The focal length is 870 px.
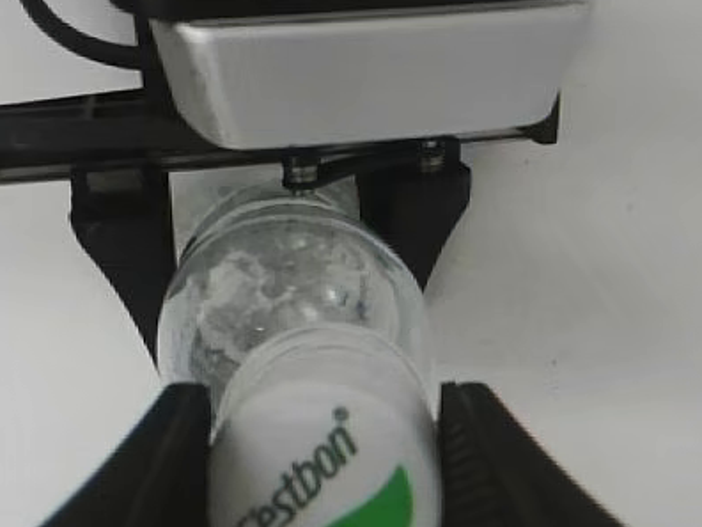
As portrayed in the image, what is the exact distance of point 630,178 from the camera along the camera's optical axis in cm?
29.5

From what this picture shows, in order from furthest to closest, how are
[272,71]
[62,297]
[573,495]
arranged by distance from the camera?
[62,297]
[272,71]
[573,495]

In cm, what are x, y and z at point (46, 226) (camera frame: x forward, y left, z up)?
(28.3, 9.9, 1.2)

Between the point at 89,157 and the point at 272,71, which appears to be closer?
the point at 272,71

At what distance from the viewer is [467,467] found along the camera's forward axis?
100 millimetres

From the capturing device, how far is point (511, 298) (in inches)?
11.72

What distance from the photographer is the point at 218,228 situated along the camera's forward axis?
195 millimetres

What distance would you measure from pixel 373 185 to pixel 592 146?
91 millimetres

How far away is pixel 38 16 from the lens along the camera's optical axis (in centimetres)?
22.2

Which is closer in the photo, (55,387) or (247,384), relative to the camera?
(247,384)

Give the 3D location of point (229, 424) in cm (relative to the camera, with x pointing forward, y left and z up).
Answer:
(10.8, 1.5, -2.0)

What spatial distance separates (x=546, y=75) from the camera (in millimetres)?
150

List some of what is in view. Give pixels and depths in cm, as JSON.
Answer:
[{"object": "white cap", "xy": [316, 497], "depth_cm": 10.4}]

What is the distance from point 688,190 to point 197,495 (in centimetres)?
23.9

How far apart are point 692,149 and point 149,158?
182 millimetres

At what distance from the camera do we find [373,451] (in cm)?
10.3

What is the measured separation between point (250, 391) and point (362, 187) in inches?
5.97

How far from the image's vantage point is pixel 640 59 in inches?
11.43
